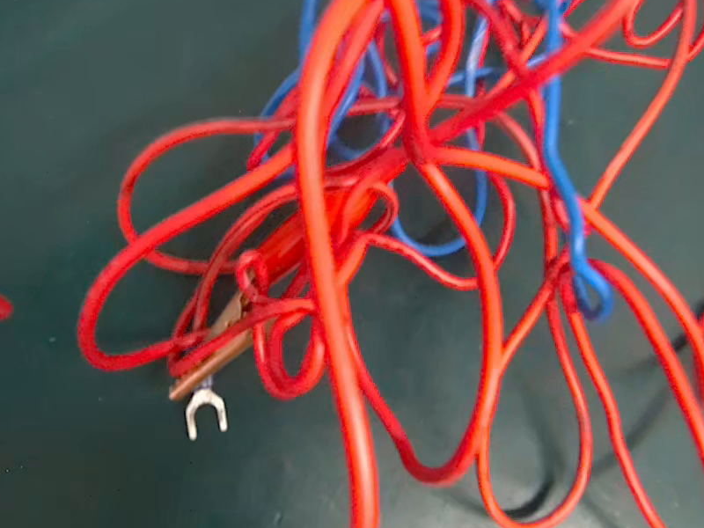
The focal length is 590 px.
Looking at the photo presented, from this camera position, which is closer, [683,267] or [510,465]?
[510,465]

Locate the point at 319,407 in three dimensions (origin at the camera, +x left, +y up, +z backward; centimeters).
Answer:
(0.9, -3.5, -15.8)

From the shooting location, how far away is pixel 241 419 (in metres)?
0.153

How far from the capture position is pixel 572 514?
0.544 feet

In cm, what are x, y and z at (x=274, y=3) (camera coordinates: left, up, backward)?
(2.5, 7.6, -18.3)

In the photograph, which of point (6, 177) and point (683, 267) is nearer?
point (6, 177)

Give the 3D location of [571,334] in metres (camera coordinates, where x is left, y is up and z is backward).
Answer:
(-0.063, -0.019, -0.178)

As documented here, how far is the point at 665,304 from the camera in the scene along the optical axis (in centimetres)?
18.7

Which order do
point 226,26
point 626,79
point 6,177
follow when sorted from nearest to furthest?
point 6,177 < point 226,26 < point 626,79

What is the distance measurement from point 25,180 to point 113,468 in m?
0.075

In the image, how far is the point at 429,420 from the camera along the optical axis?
16.4cm

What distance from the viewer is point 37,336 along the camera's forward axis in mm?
146

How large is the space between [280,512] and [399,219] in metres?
0.082

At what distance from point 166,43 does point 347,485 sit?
128 millimetres

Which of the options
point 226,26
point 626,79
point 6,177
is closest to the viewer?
point 6,177

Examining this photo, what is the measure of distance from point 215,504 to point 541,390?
3.71 inches

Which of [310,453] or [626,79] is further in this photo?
[626,79]

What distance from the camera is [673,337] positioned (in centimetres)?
18.5

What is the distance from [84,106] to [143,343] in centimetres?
6.6

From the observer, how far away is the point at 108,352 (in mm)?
150

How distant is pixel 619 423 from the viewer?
0.555 ft

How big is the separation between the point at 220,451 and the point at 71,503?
0.037 metres

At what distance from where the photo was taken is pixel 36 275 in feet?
0.492
